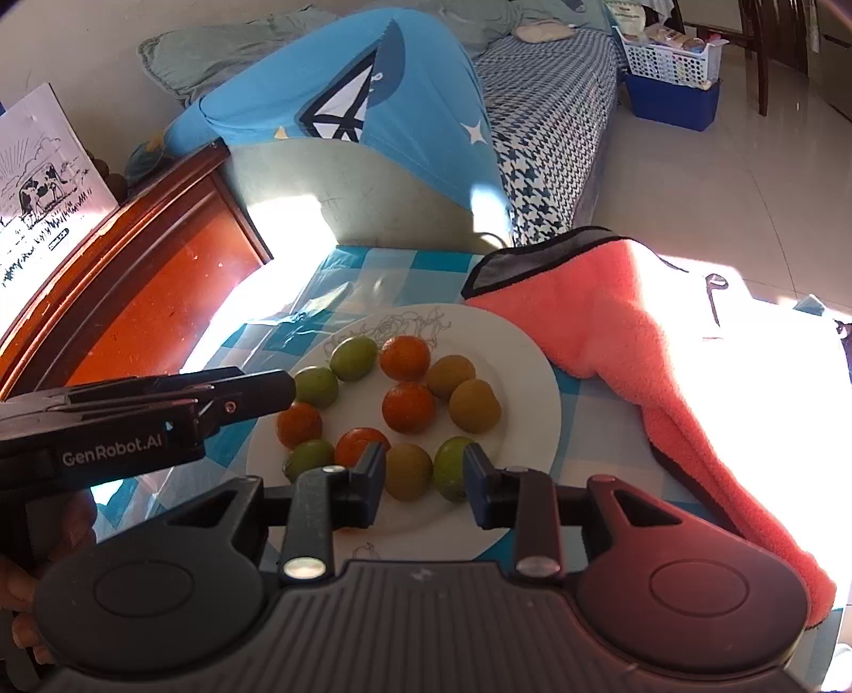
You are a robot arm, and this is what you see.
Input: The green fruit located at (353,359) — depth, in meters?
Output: I'd estimate 0.274m.
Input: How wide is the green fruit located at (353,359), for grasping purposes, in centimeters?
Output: About 3.6cm, judging by the image.
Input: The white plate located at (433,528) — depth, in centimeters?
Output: That's 18.7cm.
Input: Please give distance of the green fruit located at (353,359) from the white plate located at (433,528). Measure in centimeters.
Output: It's about 13.3cm.
